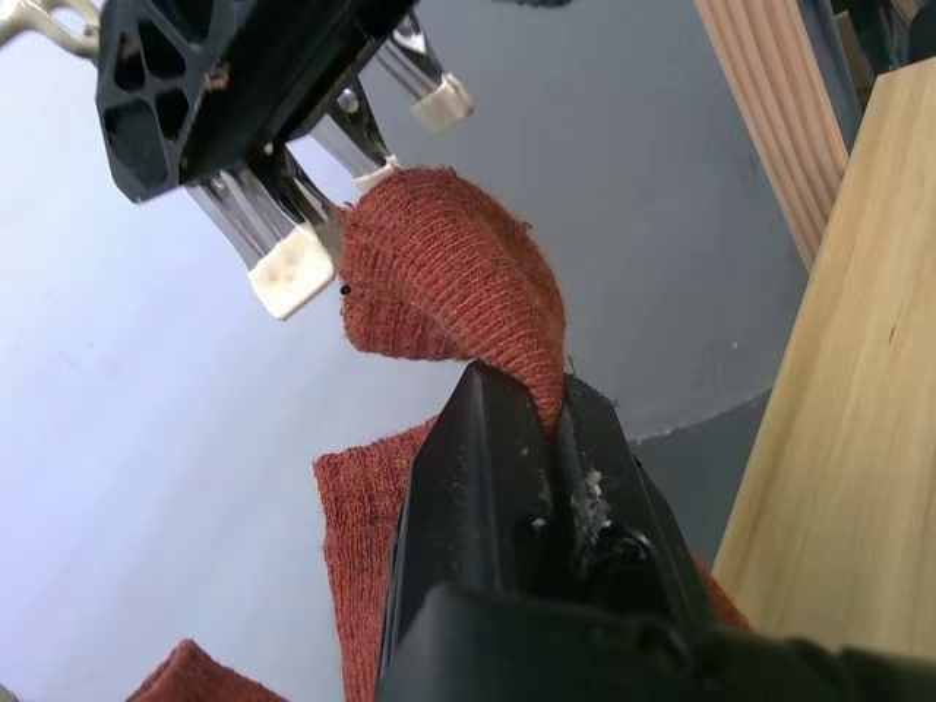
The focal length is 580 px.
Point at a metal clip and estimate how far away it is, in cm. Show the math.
Position in the image: (265, 204)
Endpoints: (239, 251), (323, 196)
Size in the image = √((323 − 239)² + (251 − 196)²) = 100 px
Actual size ≈ 2.4 cm
Depth = focal length × actual size / size in the image = 580 × 2.4 / 100 = 13.9 cm
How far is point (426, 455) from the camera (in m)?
0.072
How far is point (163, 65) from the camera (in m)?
0.093
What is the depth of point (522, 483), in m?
0.065
